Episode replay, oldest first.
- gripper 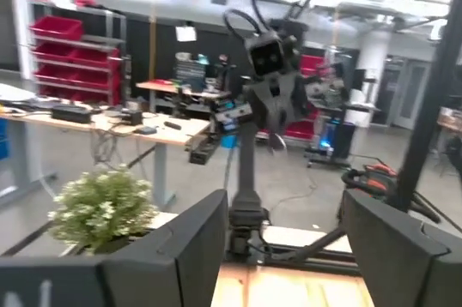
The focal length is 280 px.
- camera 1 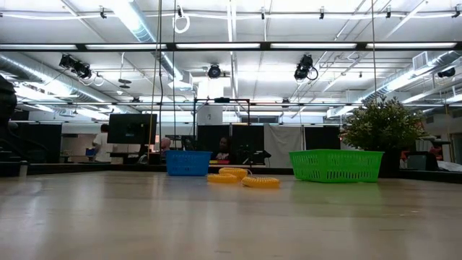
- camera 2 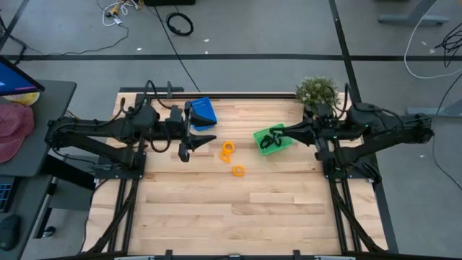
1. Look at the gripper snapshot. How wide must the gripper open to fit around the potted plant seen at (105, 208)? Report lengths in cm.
approx. 14.6 centimeters
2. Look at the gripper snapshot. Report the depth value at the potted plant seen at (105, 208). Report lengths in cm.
approx. 53.5 centimeters
